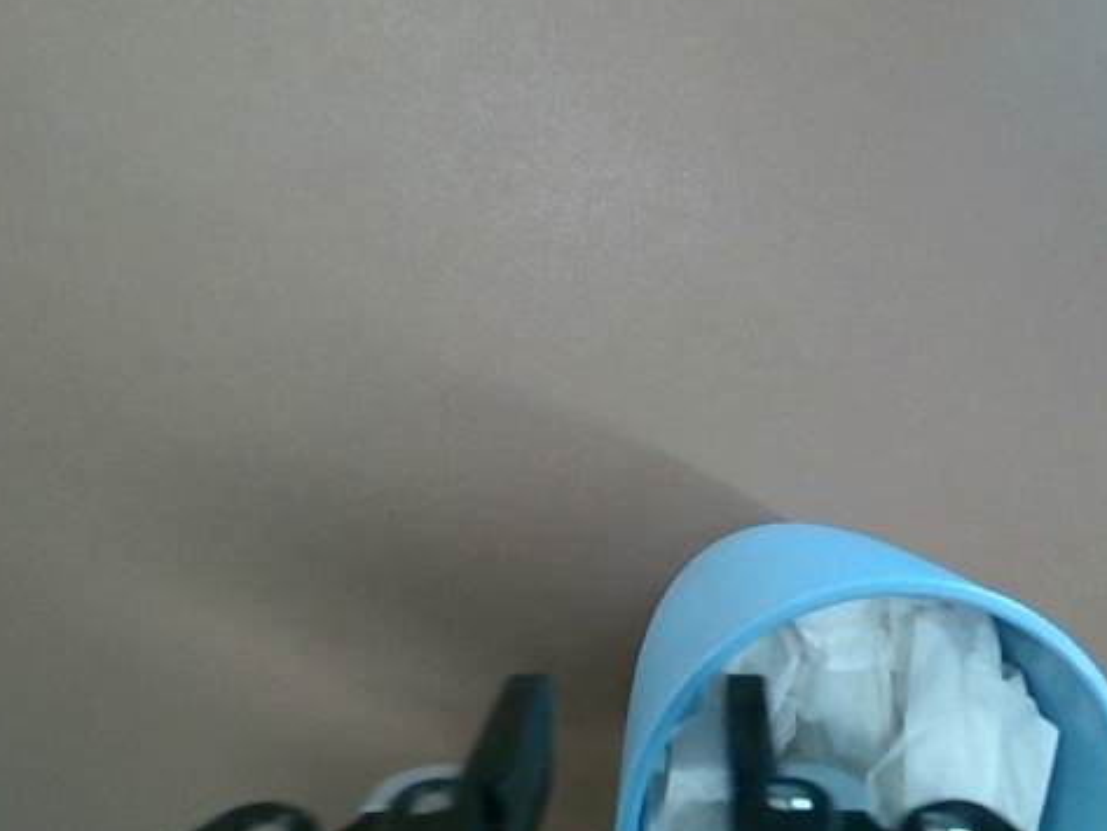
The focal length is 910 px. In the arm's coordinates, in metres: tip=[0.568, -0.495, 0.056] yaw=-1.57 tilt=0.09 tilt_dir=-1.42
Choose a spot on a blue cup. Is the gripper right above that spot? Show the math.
Blue cup: pixel (1096, 818)
Going straight down, the gripper lands at: (633, 727)
Gap right in the picture ~ 0.075 m
Gap up in the picture ~ -0.009 m
Picture right, in the arm's axes = (cos(yaw), sin(yaw)) = (cos(-1.57), sin(-1.57)) = (0.001, -1.000)
Picture up, in the arm's axes = (-sin(yaw), cos(yaw)) = (1.000, 0.001)
Move = gap right * picture right + gap up * picture up = 0.075 * (0.001, -1.000) + (-0.009) * (1.000, 0.001) = (-0.009, -0.075) m
Target = tip + move = (0.568, -0.495) + (-0.009, -0.075) = (0.559, -0.570) m
Distance to move = sqrt((-0.009)**2 + (-0.075)**2) = 0.076 m
Lined up (within 0.02 m)? 0.076 >= 0.02, so no
